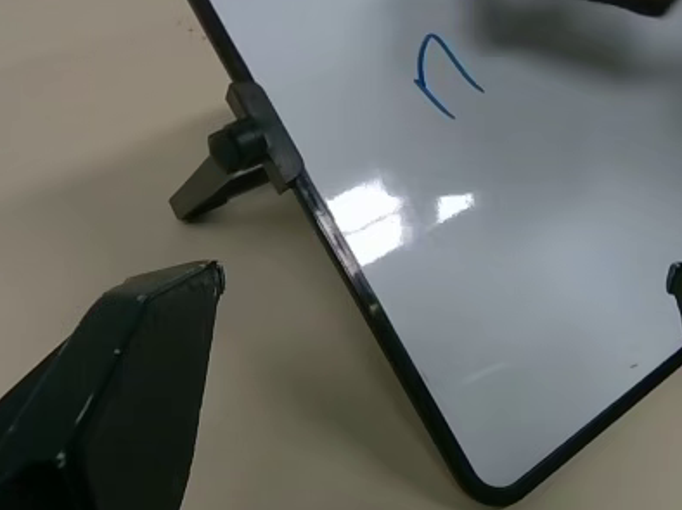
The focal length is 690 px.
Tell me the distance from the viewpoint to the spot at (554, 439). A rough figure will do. 20 cm
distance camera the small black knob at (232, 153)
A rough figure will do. 19 cm
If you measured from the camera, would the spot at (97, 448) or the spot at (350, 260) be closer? The spot at (97, 448)
